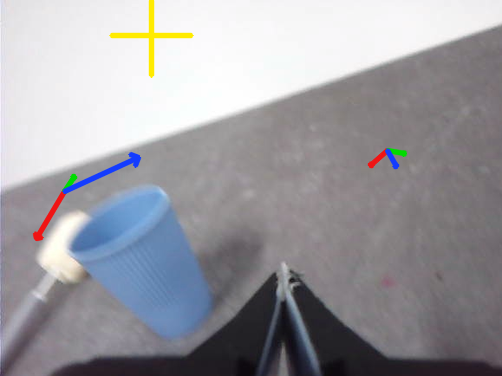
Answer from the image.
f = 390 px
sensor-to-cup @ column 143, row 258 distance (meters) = 0.28
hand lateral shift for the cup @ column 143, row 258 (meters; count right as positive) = -0.10
